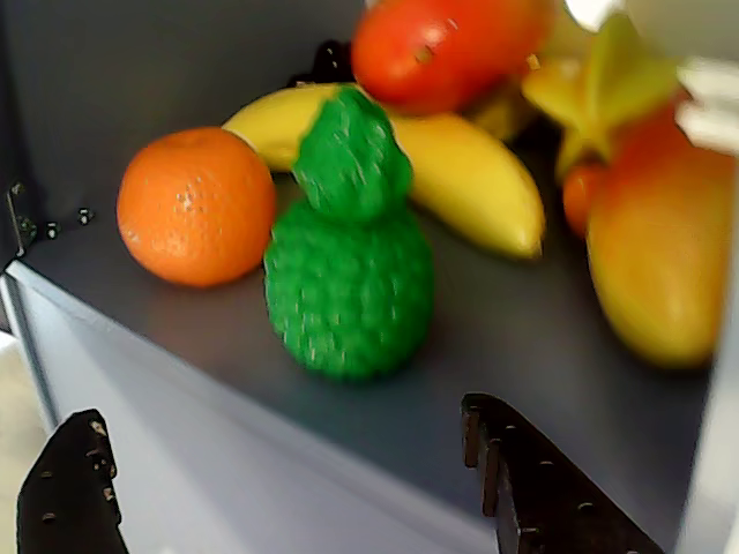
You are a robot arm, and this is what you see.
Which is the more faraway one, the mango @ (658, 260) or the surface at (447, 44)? surface at (447, 44)
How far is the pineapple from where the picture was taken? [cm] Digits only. 17.4
